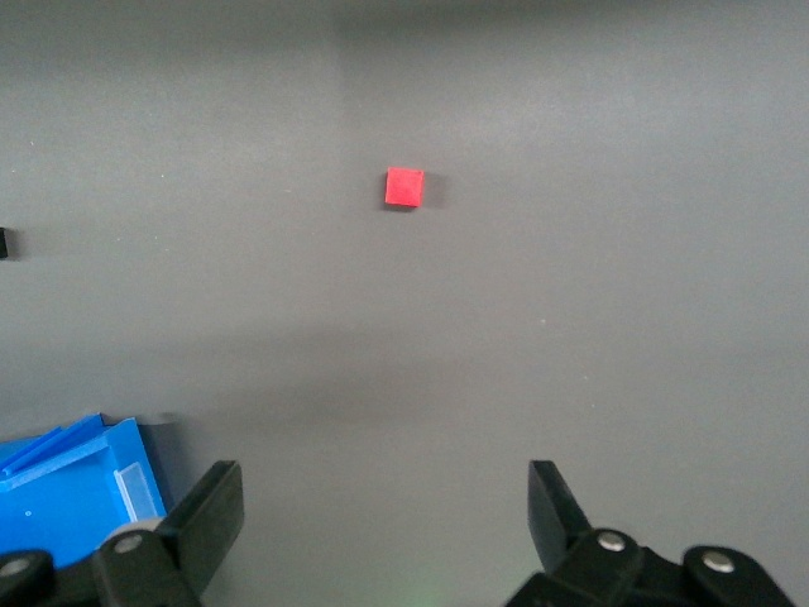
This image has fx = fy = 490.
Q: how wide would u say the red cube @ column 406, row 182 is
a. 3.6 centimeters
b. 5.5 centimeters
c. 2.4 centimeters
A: a
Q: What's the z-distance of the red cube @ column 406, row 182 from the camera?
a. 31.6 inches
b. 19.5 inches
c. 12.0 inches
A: b
